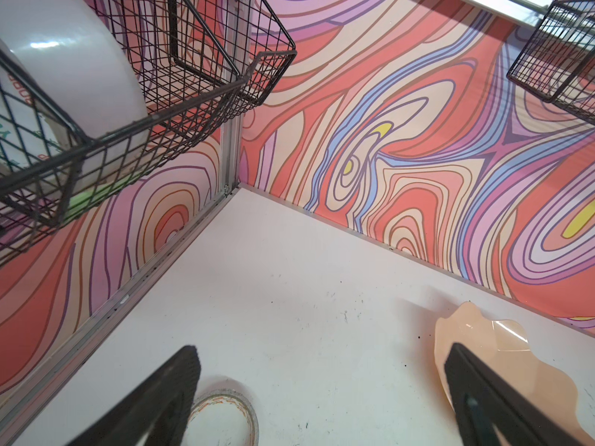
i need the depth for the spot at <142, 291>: ~0.404 m
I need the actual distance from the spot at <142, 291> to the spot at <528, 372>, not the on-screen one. ~0.656 m
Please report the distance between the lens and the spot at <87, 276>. ~0.374 m
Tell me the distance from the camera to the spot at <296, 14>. ~0.433 m
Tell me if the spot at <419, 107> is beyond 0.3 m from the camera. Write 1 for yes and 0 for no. 1
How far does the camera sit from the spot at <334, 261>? ~0.525 m
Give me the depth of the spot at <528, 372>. ~0.407 m
